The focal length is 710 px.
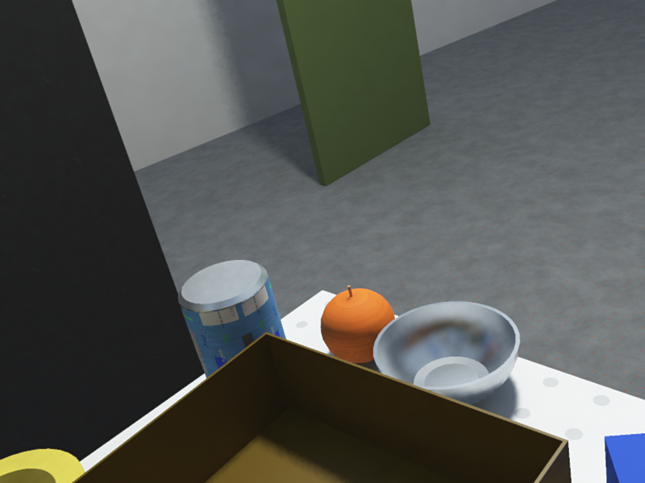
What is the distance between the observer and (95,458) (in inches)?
22.82

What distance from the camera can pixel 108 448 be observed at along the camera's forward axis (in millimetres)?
587

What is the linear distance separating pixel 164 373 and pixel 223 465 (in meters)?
0.55

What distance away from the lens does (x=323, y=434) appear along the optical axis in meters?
0.54

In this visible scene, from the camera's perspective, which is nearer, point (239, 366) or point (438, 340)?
point (239, 366)

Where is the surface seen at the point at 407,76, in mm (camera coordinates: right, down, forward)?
(347, -676, 2890)

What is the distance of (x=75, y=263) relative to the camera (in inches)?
36.50

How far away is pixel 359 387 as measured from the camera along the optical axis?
1.626 ft

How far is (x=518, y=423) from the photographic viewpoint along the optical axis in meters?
0.41

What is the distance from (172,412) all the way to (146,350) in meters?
0.56

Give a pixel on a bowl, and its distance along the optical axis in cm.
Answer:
(450, 349), 59.2 cm

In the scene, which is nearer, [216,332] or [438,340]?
[216,332]

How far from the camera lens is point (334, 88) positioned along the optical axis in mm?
2621

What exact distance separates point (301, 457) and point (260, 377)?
0.222 ft

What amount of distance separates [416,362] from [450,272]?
1386 mm

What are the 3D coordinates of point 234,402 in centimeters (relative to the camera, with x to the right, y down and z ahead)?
(-6.6, 12.2, 53.3)

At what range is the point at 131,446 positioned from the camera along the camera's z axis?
47.0cm

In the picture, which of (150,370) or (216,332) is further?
(150,370)
